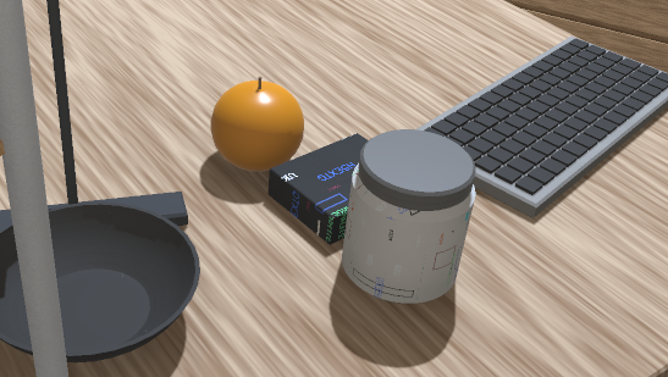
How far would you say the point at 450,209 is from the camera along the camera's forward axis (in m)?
0.54

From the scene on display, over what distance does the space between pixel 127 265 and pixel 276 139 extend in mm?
152

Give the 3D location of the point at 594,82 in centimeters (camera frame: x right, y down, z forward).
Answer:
(25.1, -10.3, 83.0)

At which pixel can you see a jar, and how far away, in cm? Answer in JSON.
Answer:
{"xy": [408, 215], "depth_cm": 53.0}

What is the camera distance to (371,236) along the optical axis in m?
0.55

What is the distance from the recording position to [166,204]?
24.45 inches

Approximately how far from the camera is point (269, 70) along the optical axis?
82.4 cm

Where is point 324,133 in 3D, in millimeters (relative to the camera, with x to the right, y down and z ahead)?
(-9, -48, 741)

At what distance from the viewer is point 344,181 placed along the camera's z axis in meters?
0.64

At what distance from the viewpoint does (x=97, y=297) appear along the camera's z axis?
0.55 meters

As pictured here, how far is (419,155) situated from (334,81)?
0.28 meters

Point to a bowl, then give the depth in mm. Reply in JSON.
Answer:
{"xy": [97, 278], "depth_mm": 563}

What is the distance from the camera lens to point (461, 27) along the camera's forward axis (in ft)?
3.09

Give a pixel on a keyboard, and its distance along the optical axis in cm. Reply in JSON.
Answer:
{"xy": [555, 121], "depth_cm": 76.0}

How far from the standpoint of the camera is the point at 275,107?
64.6 centimetres
